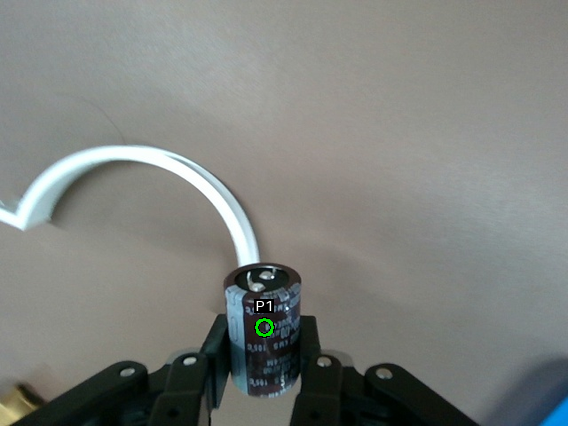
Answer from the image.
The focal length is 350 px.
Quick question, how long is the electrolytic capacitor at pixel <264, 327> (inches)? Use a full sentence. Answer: In real life, the electrolytic capacitor at pixel <264, 327> is about 2.0 inches long.
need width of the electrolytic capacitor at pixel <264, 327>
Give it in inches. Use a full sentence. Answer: For the electrolytic capacitor at pixel <264, 327>, the width is 1.1 inches.
